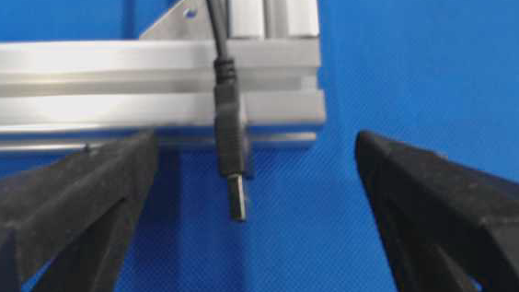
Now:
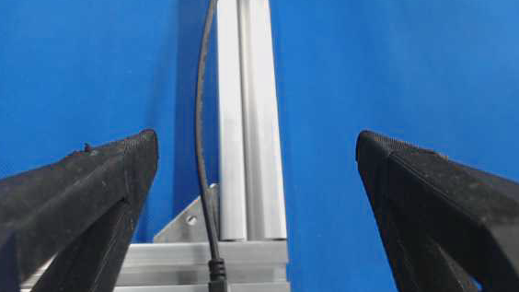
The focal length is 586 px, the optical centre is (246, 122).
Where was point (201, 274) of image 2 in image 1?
[205, 78]
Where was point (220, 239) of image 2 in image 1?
[229, 35]
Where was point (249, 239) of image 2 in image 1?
[268, 36]
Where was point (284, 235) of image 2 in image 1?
[315, 31]
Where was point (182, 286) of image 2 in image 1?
[179, 94]
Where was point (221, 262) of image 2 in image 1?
[230, 62]
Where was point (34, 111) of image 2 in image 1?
out of view
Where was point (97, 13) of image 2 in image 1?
out of view
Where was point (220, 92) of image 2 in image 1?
out of view
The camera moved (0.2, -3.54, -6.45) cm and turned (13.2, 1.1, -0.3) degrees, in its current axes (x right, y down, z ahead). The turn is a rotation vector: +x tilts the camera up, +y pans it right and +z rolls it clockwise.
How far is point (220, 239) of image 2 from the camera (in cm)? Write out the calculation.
In image 1: (229, 35)
Lens distortion: small
Corrected for the turn = (229, 35) rotated by (-13.2, -1.1, 0.3) degrees = (218, 171)
Parallax in y = 171 − 239 = -68 px
Pixels from centre = 171 − 122 = 49 px
Depth = (focal length × move down − pixels from centre × move ahead) ÷ parallax = (586 × (-3.54) − 49 × (-6.45)) ÷ (-68) = (-2074.44 − (-316.05)) ÷ (-68) = -1758.39 ÷ (-68) = 25.9 cm
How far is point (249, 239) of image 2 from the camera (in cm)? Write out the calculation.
In image 1: (268, 36)
Lens distortion: small
Corrected for the turn = (268, 36) rotated by (-13.2, -1.1, 0.3) degrees = (257, 172)
Parallax in y = 172 − 239 = -67 px
Pixels from centre = 172 − 122 = 50 px
Depth = (focal length × move down − pixels from centre × move ahead) ÷ parallax = (586 × (-3.54) − 50 × (-6.45)) ÷ (-67) = (-2074.44 − (-322.5)) ÷ (-67) = -1751.94 ÷ (-67) = 26.1 cm
